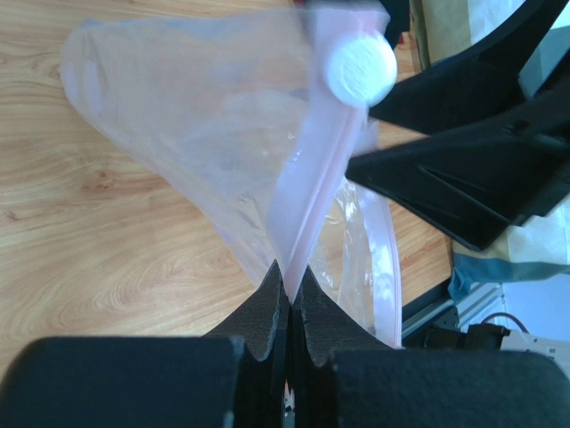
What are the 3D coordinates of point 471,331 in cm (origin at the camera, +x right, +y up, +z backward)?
(28.1, -17.8, -57.1)

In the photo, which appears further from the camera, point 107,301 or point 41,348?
point 107,301

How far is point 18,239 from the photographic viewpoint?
31.6 cm

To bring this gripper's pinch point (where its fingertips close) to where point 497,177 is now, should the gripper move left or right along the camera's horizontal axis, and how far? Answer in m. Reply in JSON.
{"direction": "right", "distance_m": 0.093}

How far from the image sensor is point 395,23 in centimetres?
58.7

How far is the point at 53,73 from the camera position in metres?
0.34

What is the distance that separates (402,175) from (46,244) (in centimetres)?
29.9

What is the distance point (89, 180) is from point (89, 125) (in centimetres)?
5.0

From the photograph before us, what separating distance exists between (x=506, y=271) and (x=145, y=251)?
0.60 metres

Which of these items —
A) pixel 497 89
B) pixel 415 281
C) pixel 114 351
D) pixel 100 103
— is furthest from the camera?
pixel 415 281

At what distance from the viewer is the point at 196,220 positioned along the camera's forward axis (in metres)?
0.41

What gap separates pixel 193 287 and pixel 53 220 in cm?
14.6

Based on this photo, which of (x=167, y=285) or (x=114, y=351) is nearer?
(x=114, y=351)

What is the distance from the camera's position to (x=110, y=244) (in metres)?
0.36

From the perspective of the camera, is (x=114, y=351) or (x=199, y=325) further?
(x=199, y=325)

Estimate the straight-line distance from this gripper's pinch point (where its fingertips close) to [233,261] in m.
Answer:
0.30

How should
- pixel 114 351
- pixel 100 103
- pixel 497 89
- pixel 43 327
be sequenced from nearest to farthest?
1. pixel 114 351
2. pixel 497 89
3. pixel 43 327
4. pixel 100 103

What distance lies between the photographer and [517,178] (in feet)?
0.55

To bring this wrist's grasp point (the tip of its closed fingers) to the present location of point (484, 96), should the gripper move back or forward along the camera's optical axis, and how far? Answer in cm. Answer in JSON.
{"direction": "forward", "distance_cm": 7.6}

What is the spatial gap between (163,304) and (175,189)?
0.12m

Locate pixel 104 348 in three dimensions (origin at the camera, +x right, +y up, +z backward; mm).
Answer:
(-16, -12, -33)

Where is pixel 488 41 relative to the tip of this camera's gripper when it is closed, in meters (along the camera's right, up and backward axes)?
(0.112, 0.117, -0.065)

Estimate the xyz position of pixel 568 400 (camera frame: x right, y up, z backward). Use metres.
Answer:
(0.023, -0.015, -0.030)

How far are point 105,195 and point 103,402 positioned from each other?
0.36 m

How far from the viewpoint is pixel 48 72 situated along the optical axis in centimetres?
33.4

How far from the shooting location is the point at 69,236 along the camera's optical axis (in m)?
0.34

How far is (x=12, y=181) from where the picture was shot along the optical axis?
0.32 m
